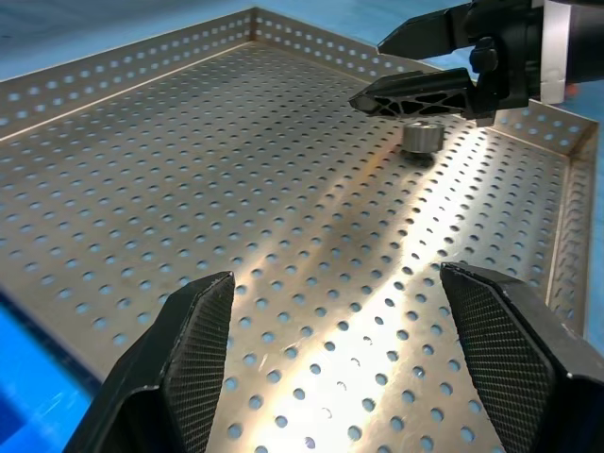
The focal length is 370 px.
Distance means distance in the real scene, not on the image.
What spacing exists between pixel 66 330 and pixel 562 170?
0.46 meters

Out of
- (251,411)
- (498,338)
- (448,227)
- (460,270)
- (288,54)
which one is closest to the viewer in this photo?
(498,338)

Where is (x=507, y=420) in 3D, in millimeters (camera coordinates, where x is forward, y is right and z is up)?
(73, 41, -38)

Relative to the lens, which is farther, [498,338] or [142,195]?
[142,195]

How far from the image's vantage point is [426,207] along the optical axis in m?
0.32

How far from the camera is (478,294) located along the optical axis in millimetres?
85

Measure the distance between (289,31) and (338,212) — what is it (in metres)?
0.30

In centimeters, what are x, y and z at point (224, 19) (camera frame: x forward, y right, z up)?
(46.1, -9.7, 26.1)

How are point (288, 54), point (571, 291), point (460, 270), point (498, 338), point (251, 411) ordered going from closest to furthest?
1. point (498, 338)
2. point (460, 270)
3. point (251, 411)
4. point (571, 291)
5. point (288, 54)

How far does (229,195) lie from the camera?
0.30m

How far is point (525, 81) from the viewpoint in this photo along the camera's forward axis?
0.21 m

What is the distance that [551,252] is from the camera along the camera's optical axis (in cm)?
29.8

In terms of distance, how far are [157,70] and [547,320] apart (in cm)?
44.6

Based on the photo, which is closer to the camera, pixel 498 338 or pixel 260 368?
pixel 498 338

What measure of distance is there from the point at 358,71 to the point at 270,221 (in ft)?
0.90

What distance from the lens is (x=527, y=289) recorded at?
7.8 cm

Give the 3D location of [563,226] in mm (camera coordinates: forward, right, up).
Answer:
(312, 222, 1)

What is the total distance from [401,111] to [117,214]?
0.22 m

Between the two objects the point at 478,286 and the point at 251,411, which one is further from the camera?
the point at 251,411

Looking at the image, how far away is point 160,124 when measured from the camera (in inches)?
14.10

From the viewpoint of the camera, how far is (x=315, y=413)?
0.20 m

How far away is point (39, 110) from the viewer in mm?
328

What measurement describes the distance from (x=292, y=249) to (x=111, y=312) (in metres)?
0.12
